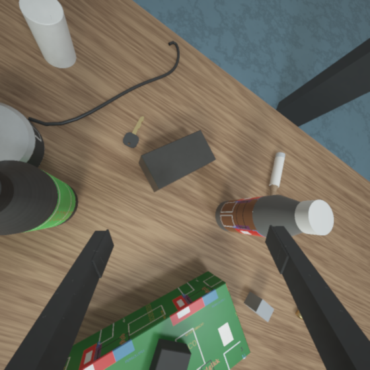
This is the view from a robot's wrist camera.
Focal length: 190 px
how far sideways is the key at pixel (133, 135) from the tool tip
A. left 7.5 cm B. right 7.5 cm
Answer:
A. left 7.5 cm
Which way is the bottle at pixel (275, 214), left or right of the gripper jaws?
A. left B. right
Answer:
B. right
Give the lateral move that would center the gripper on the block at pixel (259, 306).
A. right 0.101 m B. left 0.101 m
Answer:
A. right 0.101 m
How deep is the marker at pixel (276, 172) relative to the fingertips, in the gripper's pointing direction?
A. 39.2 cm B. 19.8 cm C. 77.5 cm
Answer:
B. 19.8 cm
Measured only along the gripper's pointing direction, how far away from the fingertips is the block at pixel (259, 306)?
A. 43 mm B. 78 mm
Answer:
A. 43 mm
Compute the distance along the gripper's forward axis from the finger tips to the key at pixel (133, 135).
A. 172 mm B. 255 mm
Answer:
A. 172 mm
